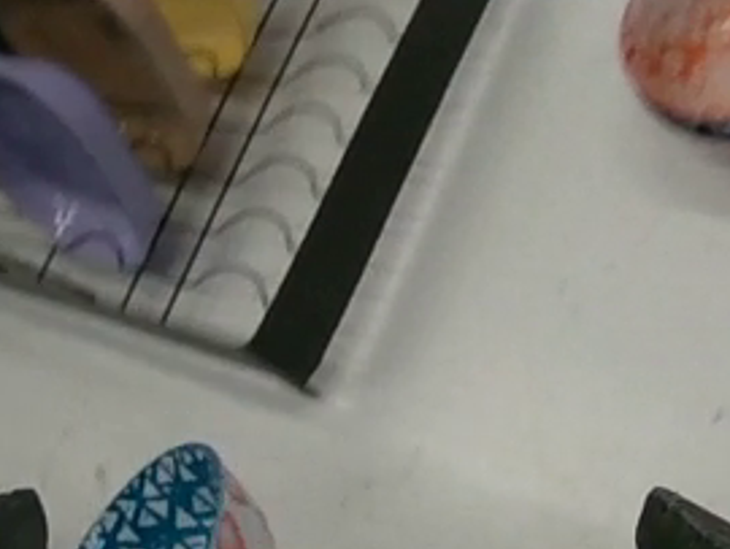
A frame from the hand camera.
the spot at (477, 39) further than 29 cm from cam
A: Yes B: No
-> A: Yes
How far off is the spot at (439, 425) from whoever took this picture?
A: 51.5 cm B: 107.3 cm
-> A: 51.5 cm
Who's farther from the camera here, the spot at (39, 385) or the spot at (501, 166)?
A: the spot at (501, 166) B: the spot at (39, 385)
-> B: the spot at (39, 385)
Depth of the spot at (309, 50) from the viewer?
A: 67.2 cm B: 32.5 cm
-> A: 67.2 cm
